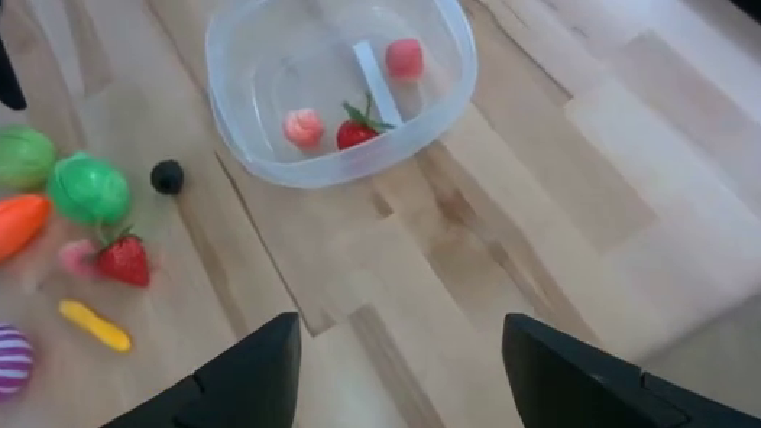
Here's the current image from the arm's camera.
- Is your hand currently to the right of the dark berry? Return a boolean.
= true
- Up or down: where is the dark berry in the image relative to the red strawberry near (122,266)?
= up
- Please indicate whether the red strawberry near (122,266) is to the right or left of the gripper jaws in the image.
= left
